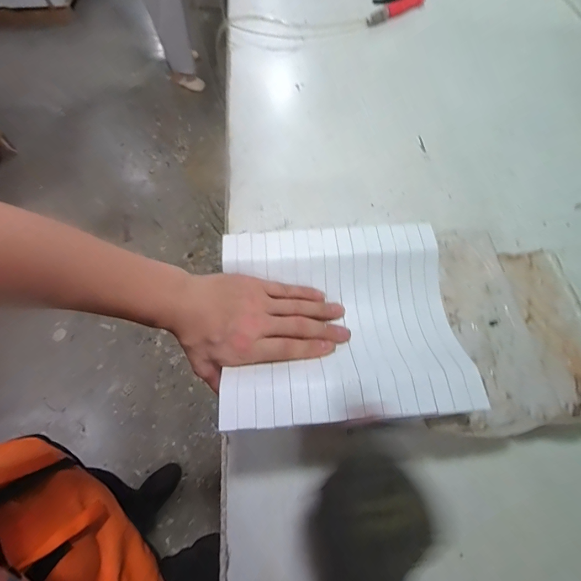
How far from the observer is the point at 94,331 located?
137.0 cm

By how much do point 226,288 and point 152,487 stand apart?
3.699 feet

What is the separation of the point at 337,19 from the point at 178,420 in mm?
1368

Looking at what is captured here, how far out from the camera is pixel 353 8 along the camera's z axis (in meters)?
0.80

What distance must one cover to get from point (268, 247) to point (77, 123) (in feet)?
8.32

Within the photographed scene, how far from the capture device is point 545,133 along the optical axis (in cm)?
59.8

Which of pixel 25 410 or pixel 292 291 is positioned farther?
pixel 25 410

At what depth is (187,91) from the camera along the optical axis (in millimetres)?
2022

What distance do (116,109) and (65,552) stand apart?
8.042 feet

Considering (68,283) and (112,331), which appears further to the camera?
(112,331)

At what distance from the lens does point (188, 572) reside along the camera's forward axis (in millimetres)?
611

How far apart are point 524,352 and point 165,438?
1.22 meters

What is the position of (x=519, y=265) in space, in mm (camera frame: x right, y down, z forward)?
(300, -33, 409)

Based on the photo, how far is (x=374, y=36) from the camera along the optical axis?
2.518ft

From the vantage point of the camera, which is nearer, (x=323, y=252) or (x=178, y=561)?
(x=323, y=252)

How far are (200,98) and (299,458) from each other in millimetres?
2250

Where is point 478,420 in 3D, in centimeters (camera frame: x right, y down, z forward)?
(18.0, 12.4, 29.9)

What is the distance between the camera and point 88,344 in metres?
1.35

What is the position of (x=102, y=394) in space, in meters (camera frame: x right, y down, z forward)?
(-0.738, 0.409, 1.226)

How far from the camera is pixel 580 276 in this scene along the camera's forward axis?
0.48 meters

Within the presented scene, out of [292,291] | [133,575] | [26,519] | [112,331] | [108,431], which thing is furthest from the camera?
[112,331]

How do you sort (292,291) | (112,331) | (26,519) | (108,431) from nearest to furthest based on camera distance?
(292,291)
(26,519)
(108,431)
(112,331)

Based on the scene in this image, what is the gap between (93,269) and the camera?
24.3 cm
